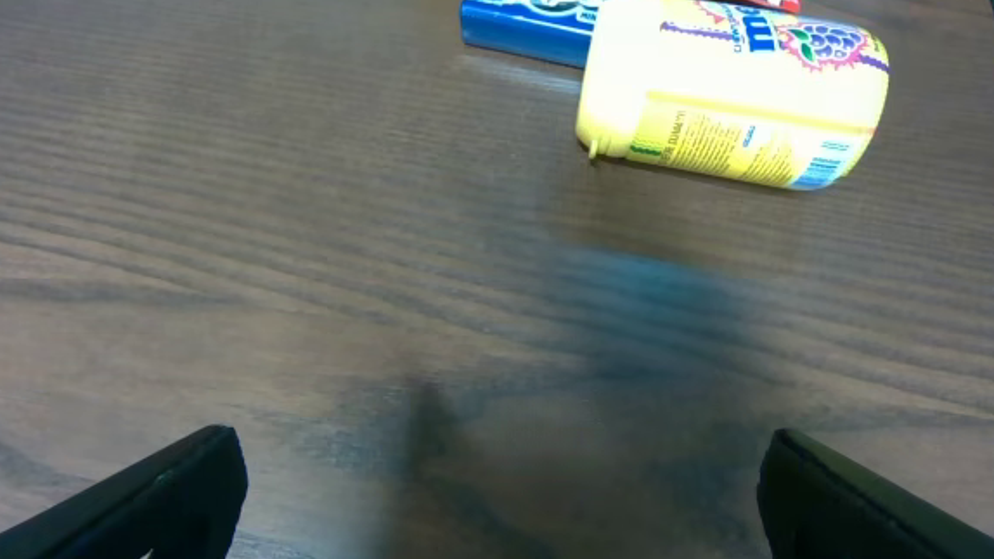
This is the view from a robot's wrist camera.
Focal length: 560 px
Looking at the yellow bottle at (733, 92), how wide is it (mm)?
54 mm

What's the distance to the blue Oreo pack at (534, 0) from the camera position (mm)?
230 mm

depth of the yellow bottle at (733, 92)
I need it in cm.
17.4 cm

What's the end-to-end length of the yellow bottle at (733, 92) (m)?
0.092 m

